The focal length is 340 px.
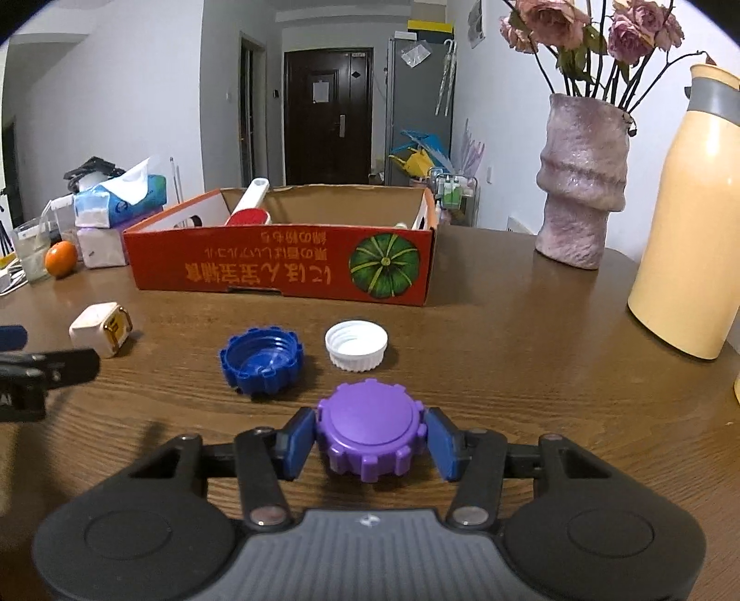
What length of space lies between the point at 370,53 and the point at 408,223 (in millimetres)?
4469

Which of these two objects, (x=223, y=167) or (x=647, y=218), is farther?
(x=223, y=167)

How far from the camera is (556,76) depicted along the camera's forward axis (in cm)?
75.7

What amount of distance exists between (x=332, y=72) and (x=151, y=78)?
2530 millimetres

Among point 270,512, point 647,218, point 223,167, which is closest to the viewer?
point 270,512

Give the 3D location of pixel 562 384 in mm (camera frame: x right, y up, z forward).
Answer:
(136, -36, 217)

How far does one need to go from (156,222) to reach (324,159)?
14.521 feet

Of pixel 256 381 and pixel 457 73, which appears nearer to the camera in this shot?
pixel 256 381

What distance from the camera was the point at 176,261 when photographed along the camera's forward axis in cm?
30.3

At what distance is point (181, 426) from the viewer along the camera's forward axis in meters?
0.18

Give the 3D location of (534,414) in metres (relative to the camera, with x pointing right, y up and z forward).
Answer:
(0.102, -0.050, 0.194)

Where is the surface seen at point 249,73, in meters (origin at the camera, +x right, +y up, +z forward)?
(-1.328, 2.843, 2.782)

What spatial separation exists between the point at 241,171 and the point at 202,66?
130.0 cm

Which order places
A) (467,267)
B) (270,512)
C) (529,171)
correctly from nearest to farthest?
1. (270,512)
2. (467,267)
3. (529,171)

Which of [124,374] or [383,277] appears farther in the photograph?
[383,277]

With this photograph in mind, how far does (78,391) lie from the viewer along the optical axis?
190 mm

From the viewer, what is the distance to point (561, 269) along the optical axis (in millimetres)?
410

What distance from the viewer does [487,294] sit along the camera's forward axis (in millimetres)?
328

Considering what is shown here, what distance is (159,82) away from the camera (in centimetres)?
178.6

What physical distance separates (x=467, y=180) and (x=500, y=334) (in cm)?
177.7

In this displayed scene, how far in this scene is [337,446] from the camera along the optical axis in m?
0.13

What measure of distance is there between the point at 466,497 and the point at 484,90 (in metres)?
2.13

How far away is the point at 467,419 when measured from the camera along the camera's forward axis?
7.59 inches
